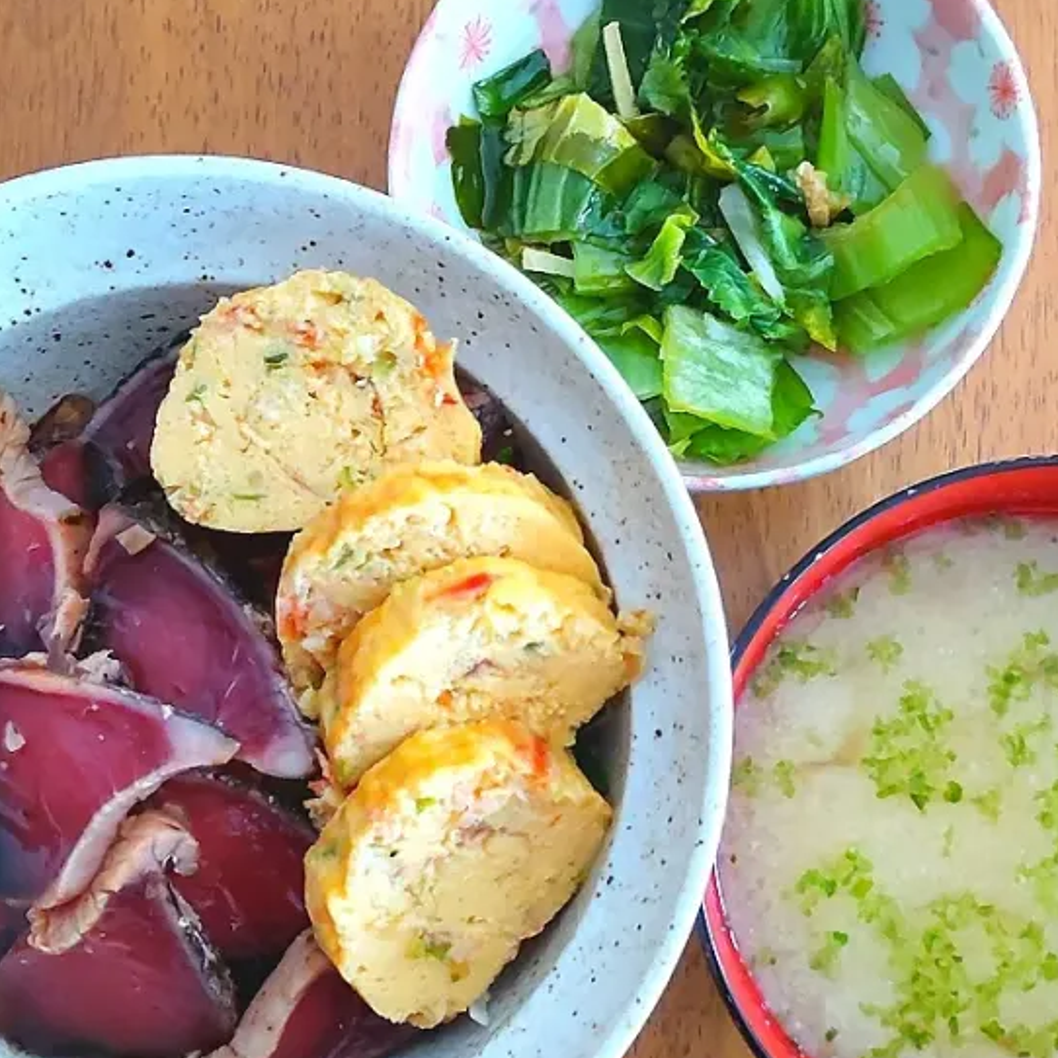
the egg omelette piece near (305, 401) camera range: 14 inches
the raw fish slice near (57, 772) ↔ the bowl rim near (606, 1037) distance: 4 inches
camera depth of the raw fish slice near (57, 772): 14 inches
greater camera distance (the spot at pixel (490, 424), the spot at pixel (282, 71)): The spot at pixel (282, 71)
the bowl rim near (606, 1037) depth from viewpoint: 14 inches
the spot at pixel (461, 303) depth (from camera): 14 inches
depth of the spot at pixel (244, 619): 15 inches
